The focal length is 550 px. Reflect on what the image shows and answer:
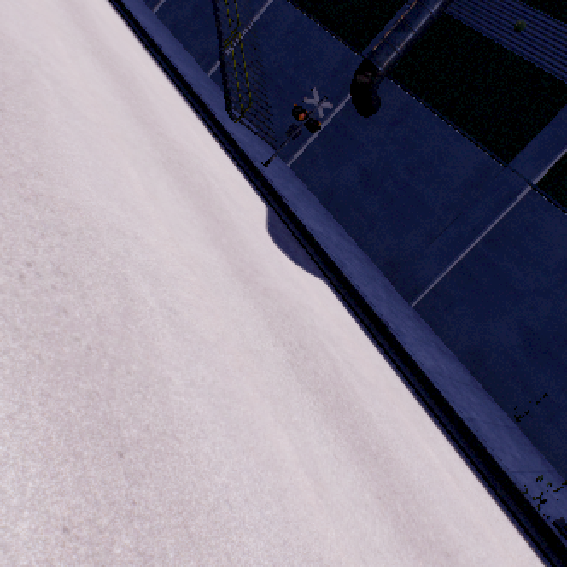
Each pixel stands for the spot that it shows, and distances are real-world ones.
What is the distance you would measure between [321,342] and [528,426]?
25.3 feet

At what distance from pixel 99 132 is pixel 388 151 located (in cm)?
1161

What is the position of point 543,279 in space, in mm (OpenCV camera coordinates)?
(7062, -129, 14033)

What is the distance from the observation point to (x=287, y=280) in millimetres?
10051

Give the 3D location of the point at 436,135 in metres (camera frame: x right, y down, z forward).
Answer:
(5.09, -4.90, 17.33)

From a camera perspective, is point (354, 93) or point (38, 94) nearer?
point (38, 94)

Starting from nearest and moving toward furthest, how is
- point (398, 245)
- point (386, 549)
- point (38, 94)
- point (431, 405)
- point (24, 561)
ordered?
point (24, 561), point (386, 549), point (38, 94), point (431, 405), point (398, 245)

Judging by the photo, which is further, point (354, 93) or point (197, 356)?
point (354, 93)

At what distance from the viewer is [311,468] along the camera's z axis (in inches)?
219

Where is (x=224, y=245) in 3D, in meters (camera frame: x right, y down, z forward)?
(-0.91, -0.65, 9.07)

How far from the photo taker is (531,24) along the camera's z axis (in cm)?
1622

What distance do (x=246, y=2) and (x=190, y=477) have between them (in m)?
26.2

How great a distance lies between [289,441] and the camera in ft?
18.7

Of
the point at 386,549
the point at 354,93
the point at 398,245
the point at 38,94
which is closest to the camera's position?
the point at 386,549

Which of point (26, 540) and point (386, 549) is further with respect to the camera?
point (386, 549)

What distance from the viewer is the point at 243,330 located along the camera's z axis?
700 centimetres

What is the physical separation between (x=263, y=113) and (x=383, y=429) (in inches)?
701

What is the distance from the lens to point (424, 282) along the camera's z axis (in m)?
16.0

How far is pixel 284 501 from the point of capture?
15.9ft

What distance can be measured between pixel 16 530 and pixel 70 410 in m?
0.99

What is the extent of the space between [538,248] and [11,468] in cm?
1409

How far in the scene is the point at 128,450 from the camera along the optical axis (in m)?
4.07

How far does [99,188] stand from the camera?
23.9 feet
